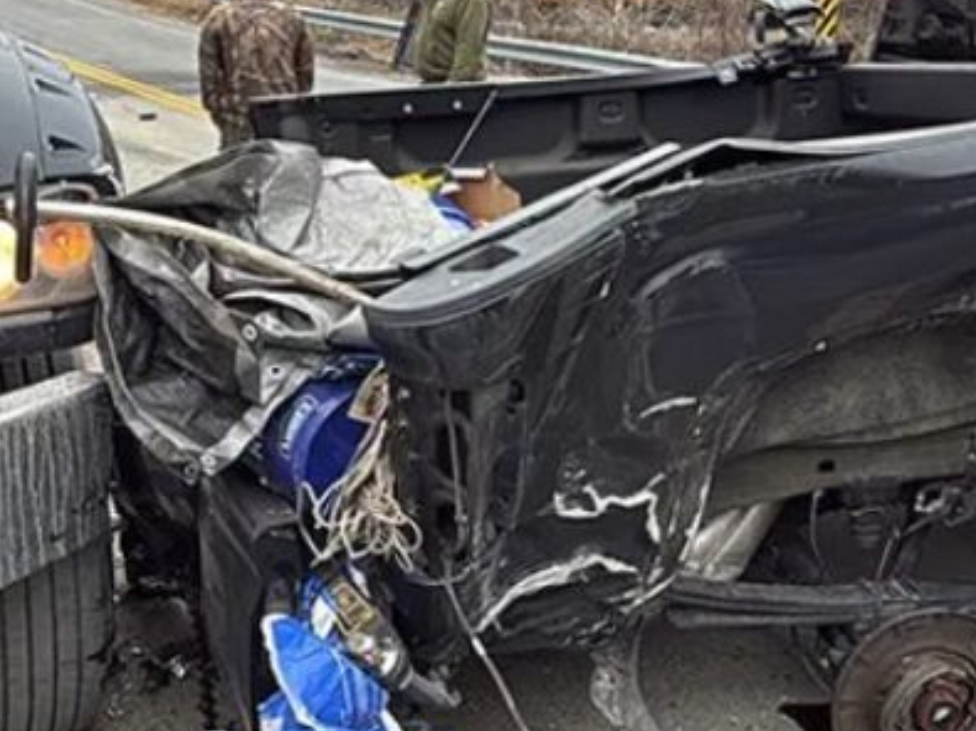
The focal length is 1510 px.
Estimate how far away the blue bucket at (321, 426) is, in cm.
259.0
